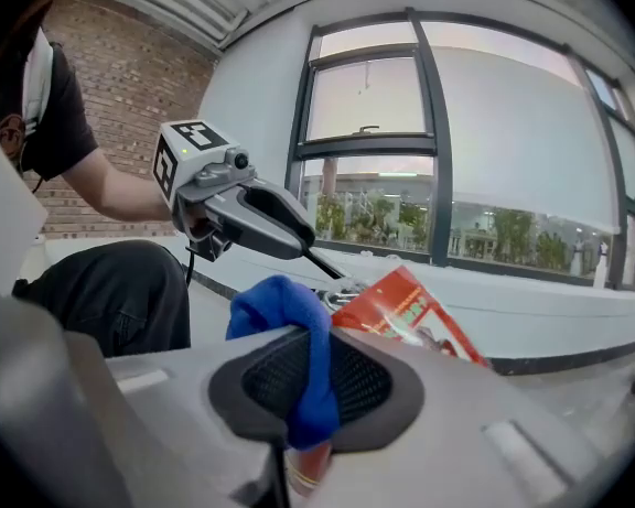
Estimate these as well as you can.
Operator: How far is pixel (x=437, y=127) from me, looking through this camera?
[1] 24.5 in [2] 13.9 in [3] 43.2 in
Robot: [1] 24.5 in
Operator: How far is pixel (x=297, y=267) from me, looking through this camera?
[1] 13.8 in [2] 29.9 in [3] 64.7 in
Robot: [2] 29.9 in
Operator: How far is pixel (x=351, y=195) from me, looking through this camera?
[1] 39.1 in [2] 19.3 in
Robot: [1] 39.1 in
